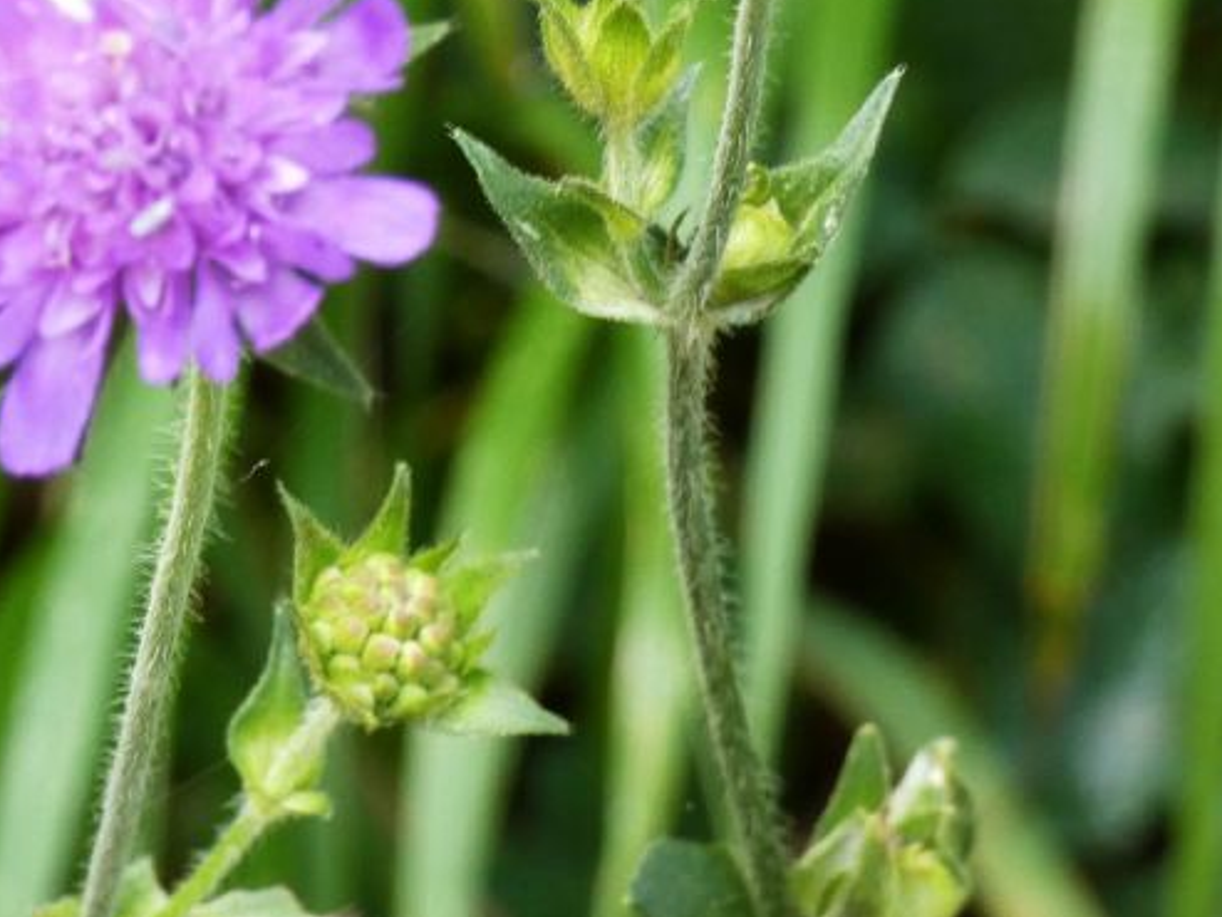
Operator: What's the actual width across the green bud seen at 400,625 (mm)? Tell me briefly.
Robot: I'd estimate 11 millimeters.
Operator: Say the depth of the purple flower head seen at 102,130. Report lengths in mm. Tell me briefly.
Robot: Its depth is about 203 millimeters.
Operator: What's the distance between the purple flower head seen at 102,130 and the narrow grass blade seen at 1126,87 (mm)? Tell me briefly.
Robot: The distance is about 182 millimeters.
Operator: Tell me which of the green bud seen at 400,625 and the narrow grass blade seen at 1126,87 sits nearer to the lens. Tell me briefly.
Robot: The green bud, by the look of it.
